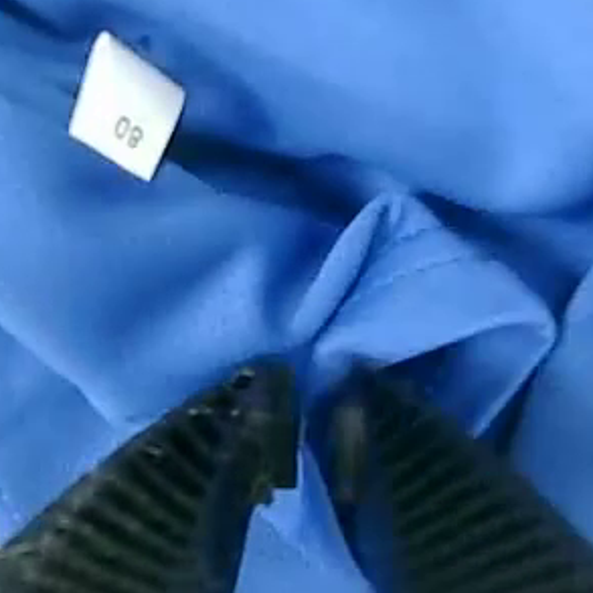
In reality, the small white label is 13 millimetres wide.
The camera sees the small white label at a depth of 117 millimetres.
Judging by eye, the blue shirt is 119 millimetres from the camera.
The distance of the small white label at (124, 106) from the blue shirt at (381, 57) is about 33 millimetres.
